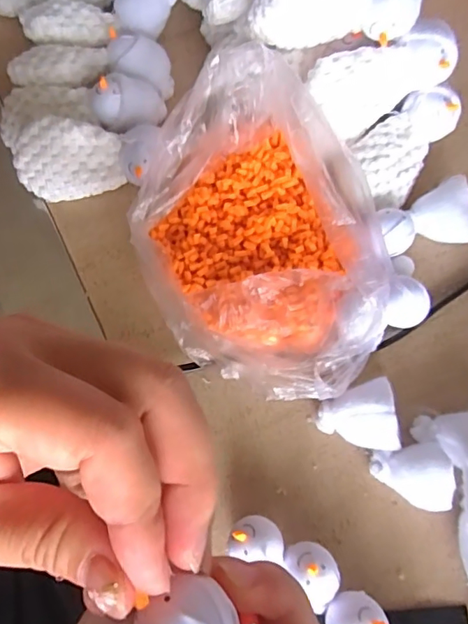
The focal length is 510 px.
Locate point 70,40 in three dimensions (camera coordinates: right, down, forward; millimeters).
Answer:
(-92, -153, 281)

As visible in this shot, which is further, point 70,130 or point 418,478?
point 70,130

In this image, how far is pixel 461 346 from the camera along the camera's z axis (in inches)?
10.89

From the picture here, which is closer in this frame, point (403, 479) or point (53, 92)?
point (403, 479)

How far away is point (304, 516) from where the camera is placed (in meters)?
0.25

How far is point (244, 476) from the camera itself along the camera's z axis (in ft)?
0.83

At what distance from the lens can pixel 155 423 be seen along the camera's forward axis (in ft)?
0.42

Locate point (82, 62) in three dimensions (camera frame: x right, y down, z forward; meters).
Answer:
(-0.085, -0.139, 0.278)

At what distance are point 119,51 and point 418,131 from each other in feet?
0.57

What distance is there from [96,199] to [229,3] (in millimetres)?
125

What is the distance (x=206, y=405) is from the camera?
10.20 inches

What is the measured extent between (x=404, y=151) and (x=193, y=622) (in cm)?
25.2

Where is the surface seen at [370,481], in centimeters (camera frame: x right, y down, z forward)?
(6.7, 8.4, 25.5)

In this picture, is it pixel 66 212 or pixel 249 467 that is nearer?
pixel 249 467

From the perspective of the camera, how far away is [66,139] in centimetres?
26.3

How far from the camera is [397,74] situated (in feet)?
0.86

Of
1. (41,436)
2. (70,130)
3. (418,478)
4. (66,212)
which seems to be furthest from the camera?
(66,212)

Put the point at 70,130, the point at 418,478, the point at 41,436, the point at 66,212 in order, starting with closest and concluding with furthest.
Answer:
the point at 41,436 → the point at 418,478 → the point at 70,130 → the point at 66,212

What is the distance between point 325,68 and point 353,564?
0.24m

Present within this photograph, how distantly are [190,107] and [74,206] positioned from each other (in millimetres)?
90

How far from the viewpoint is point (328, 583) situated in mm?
220

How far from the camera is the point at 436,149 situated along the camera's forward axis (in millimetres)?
303

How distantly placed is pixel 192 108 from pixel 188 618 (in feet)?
0.71
